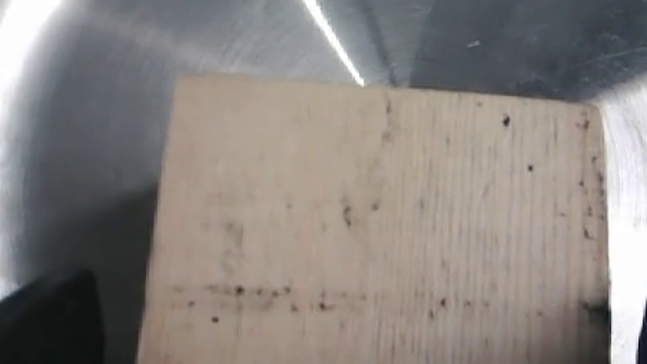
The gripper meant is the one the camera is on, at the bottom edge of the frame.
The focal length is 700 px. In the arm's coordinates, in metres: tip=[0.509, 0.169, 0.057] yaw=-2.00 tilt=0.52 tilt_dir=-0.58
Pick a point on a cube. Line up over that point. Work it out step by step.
Cube: at (378, 318)
Going straight down, the gripper lands at: (371, 357)
Offset right in the picture ≈ 0.000 m
Offset up in the picture ≈ 0.007 m
Picture right, in the arm's axes = (cos(yaw), sin(yaw)) = (cos(-2.00), sin(-2.00)) = (-0.416, -0.909)
Picture up, in the arm's axes = (-sin(yaw), cos(yaw)) = (0.909, -0.416)
Move = offset right × picture right + offset up × picture up = 0.000 × (-0.416, -0.909) + 0.007 × (0.909, -0.416) = (0.006, -0.003) m
Target = tip + move = (0.509, 0.169) + (0.006, -0.003) = (0.515, 0.166) m
Length of the move = √(0.006² + (-0.003)²) = 0.007 m
Lined up before moving (within 0.02 m)? 0.007 < 0.02, so yes
